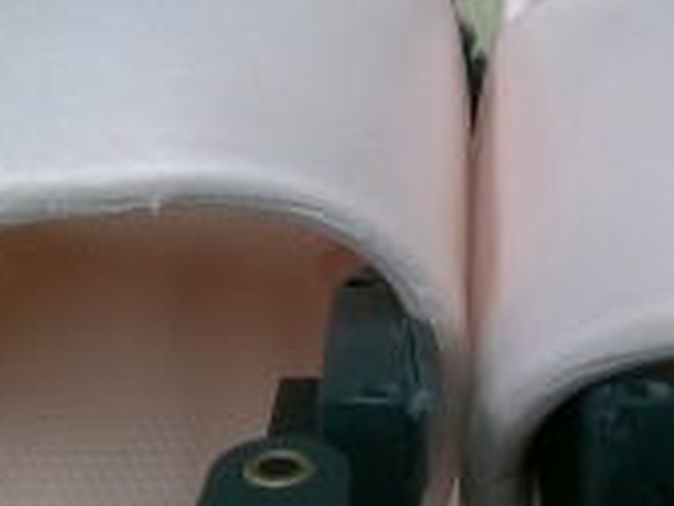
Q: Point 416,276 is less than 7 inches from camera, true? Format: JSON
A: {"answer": true}
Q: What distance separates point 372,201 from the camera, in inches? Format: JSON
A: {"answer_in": 3.3}
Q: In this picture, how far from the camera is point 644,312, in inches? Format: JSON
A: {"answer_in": 2.9}
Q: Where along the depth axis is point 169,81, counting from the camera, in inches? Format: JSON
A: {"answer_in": 3.6}
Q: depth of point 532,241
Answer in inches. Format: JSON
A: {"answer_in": 3.5}
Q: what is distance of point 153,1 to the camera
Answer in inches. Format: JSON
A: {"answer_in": 4.1}
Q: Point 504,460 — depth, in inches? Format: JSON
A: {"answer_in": 3.3}
